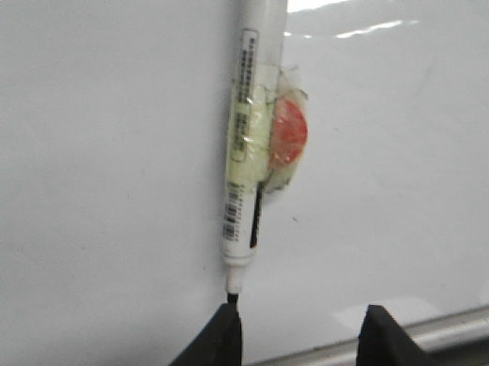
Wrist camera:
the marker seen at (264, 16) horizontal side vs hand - left
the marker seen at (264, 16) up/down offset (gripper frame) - up: 7.7 cm
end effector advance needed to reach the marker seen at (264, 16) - 7.2 cm
